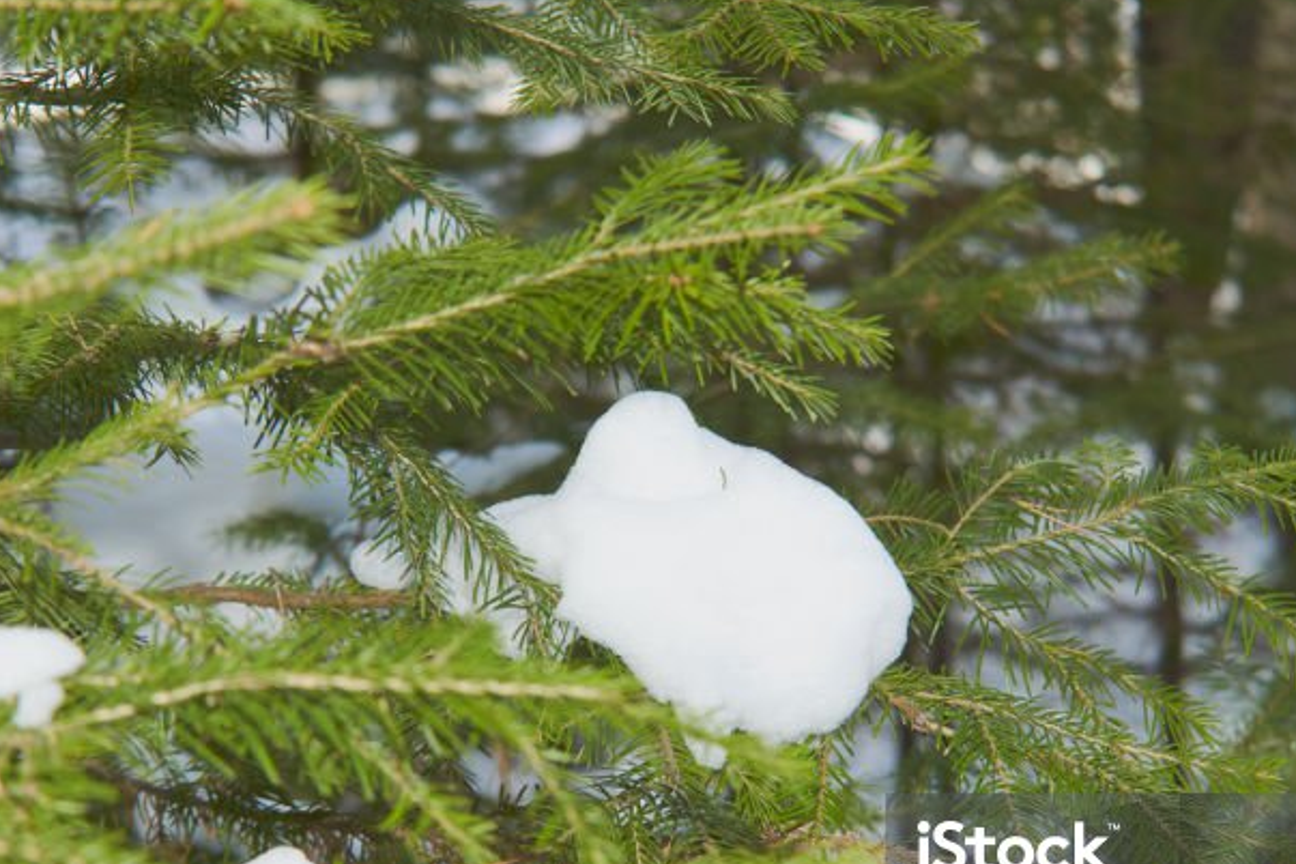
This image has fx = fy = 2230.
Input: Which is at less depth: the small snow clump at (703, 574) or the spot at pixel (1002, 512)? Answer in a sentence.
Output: The small snow clump at (703, 574) is closer.
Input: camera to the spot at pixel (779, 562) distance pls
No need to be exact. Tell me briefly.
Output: 566 millimeters.
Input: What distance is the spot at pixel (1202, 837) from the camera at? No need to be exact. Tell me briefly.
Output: 632 millimeters from the camera.
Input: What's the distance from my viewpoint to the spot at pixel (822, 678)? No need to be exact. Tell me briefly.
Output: Somewhere near 560 millimeters.
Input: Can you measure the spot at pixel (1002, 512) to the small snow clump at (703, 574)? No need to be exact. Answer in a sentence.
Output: It comes to 151 millimeters.
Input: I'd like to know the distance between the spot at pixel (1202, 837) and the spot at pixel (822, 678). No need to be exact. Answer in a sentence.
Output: That's roughly 142 millimeters.
